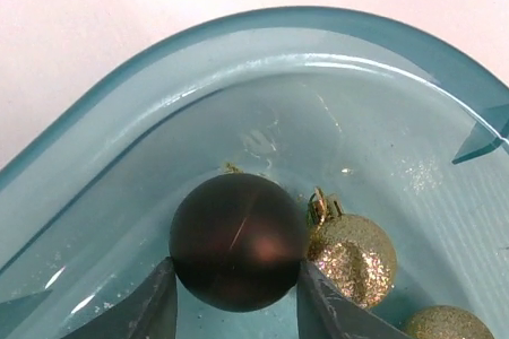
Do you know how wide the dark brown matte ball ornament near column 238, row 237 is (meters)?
roughly 0.042 m
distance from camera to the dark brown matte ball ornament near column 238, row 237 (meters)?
roughly 0.129 m
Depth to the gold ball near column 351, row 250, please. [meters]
roughly 0.161 m
